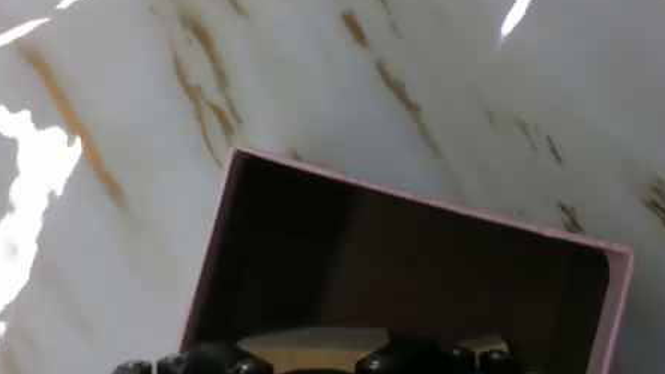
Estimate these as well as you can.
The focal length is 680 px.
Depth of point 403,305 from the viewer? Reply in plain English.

Close to 12.0 inches.

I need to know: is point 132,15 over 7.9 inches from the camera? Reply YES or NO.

YES

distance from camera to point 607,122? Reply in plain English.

Depth: 12.0 inches.

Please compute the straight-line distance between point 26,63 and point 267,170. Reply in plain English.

It comes to 5.1 inches.

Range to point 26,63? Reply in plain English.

It's roughly 12.7 inches from the lens.

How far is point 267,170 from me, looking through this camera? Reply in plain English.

Depth: 12.1 inches.

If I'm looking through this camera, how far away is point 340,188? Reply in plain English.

12.1 inches from the camera.

